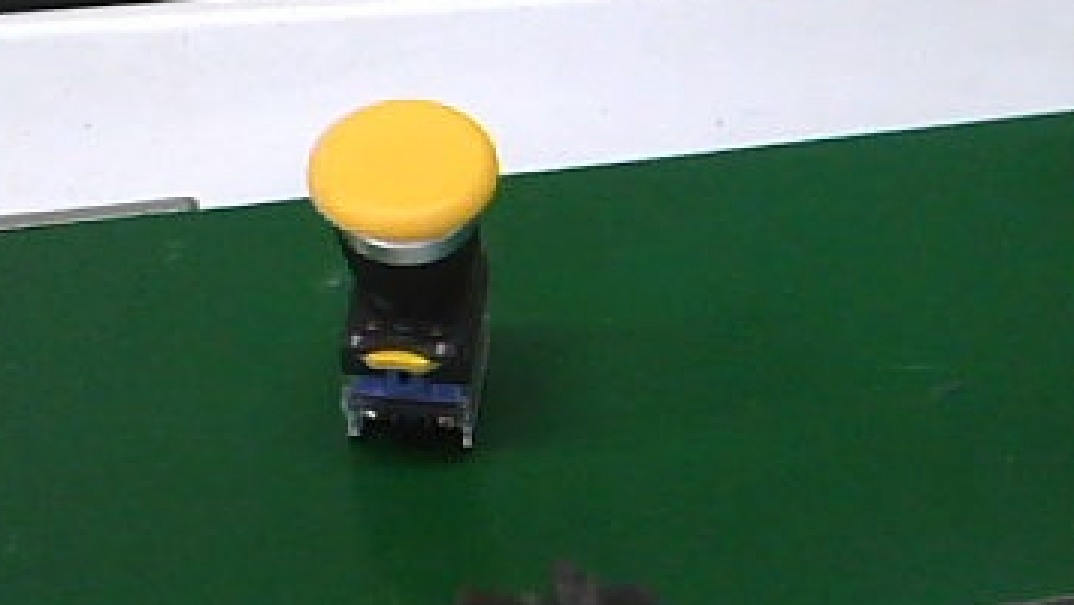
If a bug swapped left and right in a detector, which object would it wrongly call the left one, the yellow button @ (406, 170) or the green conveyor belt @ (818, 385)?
The green conveyor belt.
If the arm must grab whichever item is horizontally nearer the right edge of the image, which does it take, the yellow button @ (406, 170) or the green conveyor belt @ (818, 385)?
The green conveyor belt.
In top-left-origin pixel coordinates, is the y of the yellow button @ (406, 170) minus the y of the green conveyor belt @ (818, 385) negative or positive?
Negative.
